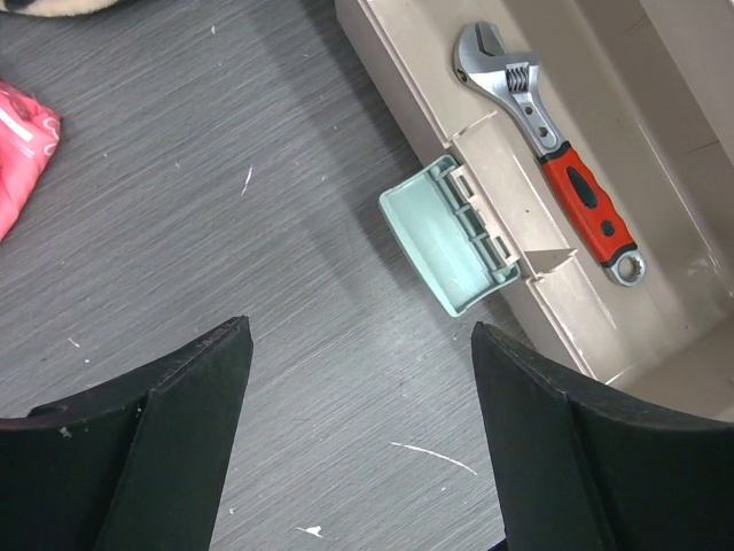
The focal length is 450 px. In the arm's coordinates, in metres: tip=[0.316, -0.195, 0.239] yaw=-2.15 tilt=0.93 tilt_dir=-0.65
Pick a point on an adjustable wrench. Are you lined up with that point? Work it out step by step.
Adjustable wrench: at (496, 74)
Where the gripper would land if lowered straight down: (338, 308)
Error right in the picture ~ 0.123 m
Error up in the picture ~ 0.190 m
Picture right, in the arm's axes = (cos(yaw), sin(yaw)) = (cos(-2.15), sin(-2.15)) = (-0.547, -0.837)
Picture up, in the arm's axes = (-sin(yaw), cos(yaw)) = (0.837, -0.547)
Move = error right * picture right + error up * picture up = 0.123 * (-0.547, -0.837) + 0.190 * (0.837, -0.547) = (0.092, -0.207) m
Target = tip + move = (0.316, -0.195) + (0.092, -0.207) = (0.408, -0.402) m
Distance to move = sqrt(0.092**2 + (-0.207)**2) = 0.227 m
Lined up (within 0.02 m)? 0.227 >= 0.02, so no
